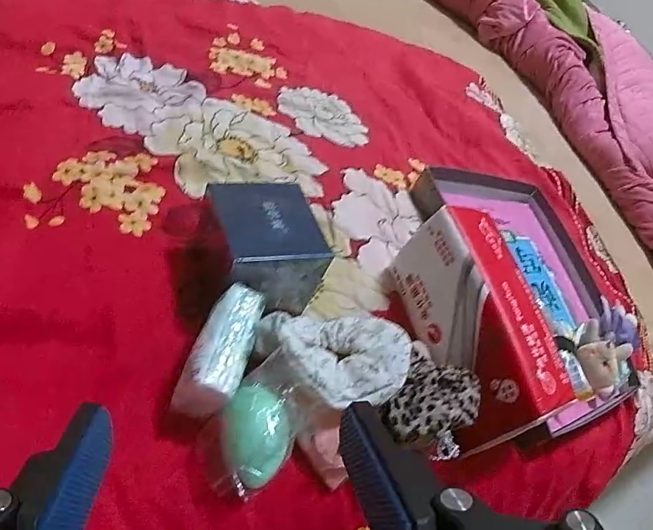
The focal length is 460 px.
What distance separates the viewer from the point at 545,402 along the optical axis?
0.905 feet

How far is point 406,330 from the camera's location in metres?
0.368

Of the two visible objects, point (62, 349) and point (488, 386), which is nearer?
point (62, 349)

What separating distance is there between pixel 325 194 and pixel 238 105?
152 mm

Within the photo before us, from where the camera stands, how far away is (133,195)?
0.340 metres

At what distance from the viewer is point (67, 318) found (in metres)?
0.258

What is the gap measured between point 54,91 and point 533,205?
0.612 metres

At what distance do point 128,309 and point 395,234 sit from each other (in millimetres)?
255

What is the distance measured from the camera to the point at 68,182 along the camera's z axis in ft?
1.049

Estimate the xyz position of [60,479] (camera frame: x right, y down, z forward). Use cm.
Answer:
(-5.3, 4.4, 7.3)

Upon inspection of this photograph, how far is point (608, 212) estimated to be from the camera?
77.2cm

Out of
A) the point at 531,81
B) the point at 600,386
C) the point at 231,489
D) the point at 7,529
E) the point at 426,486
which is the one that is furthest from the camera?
the point at 531,81

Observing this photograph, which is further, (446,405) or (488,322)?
(488,322)

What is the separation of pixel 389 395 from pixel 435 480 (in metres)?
0.188

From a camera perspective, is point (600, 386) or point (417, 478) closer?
point (417, 478)

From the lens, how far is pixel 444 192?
1.670 feet

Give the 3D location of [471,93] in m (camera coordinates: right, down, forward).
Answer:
(0.271, -0.303, 0.748)

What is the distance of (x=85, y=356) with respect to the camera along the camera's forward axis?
251 mm

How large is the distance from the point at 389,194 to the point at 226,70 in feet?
0.811

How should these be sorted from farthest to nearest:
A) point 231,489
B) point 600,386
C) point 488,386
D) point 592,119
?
point 592,119, point 600,386, point 488,386, point 231,489

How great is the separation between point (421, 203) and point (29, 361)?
39.7 centimetres

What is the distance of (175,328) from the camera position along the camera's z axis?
0.293m

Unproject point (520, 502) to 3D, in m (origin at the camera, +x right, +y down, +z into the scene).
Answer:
(0.182, 0.200, 0.335)
